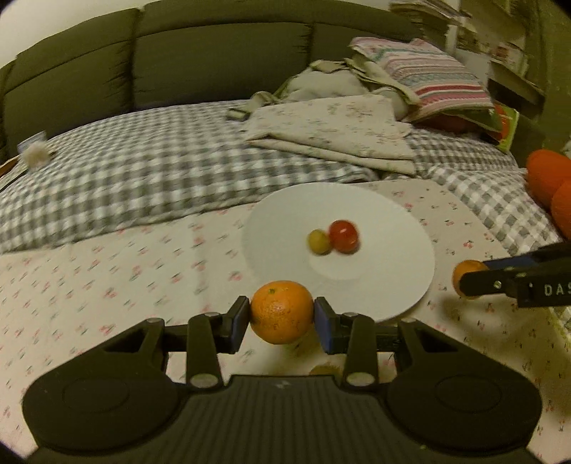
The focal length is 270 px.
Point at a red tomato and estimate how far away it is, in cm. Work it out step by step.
Position in the image: (343, 236)
Endpoints: (343, 220), (343, 252)
Size in the image = 252 - 220 = 32 px
Actual size: about 3.6 cm
Distance = focal length * actual size / size in the image = 270 * 3.6 / 32 = 30.4 cm
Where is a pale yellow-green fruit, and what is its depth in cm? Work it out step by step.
Position in the image: (318, 240)
Endpoints: (314, 230), (322, 254)
Size in the image = sqrt((322 - 314)^2 + (254 - 230)^2) = 25 px
Actual size: about 2.8 cm
Distance = focal length * actual size / size in the image = 270 * 2.8 / 25 = 30.2 cm
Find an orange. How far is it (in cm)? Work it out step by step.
Position in the image: (282, 305)
Endpoints: (281, 281), (281, 344)
Size in the image = 344 - 281 = 63 px
Actual size: about 3.6 cm
Distance = focal length * actual size / size in the image = 270 * 3.6 / 63 = 15.4 cm
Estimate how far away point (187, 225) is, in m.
0.331
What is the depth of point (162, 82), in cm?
64.2
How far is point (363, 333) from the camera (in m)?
0.086
